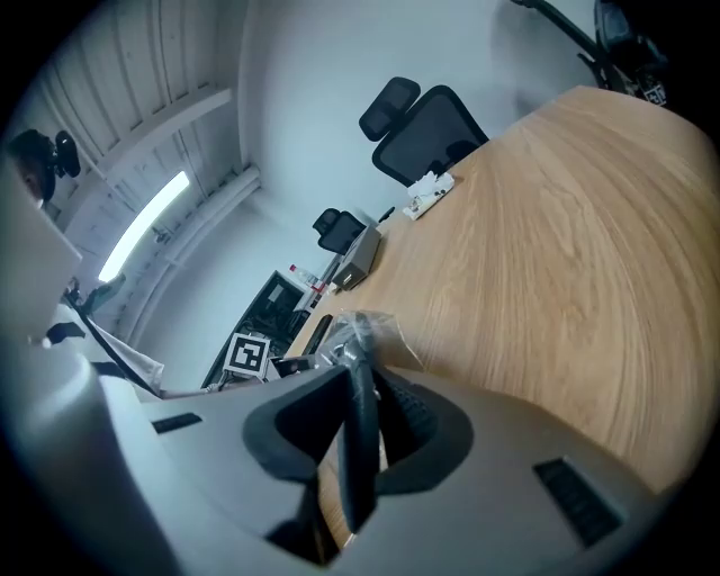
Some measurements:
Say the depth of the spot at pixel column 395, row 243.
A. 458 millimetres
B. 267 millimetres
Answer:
A.
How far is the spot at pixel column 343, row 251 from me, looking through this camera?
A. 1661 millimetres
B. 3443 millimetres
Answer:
A.
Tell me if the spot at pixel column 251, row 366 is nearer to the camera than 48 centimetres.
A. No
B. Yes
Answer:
B.
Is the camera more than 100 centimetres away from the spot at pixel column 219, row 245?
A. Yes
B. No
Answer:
A.
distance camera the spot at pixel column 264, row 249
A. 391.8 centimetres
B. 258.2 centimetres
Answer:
B.
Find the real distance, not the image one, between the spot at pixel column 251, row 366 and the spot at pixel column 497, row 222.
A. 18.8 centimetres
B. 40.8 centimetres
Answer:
B.
